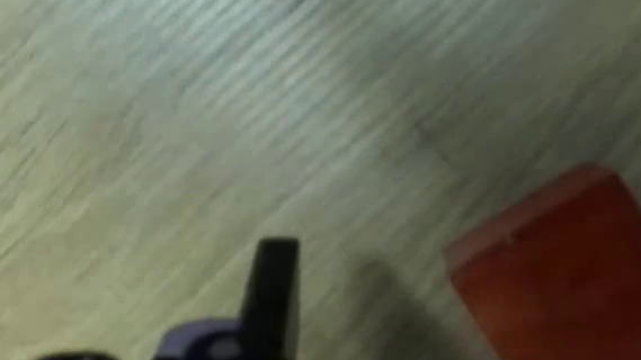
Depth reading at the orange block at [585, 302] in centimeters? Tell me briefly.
I'd say 15.7 cm.
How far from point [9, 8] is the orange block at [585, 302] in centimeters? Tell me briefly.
Approximately 15.5 cm.
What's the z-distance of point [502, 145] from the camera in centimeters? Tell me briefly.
Looks like 19.7 cm.
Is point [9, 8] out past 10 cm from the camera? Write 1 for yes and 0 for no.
1
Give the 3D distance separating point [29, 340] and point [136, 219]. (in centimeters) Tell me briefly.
Roughly 4.3 cm in a straight line.
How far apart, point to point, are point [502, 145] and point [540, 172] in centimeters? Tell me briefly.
roughly 1.1 cm
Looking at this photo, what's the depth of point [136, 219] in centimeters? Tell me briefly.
It's about 20.9 cm away.
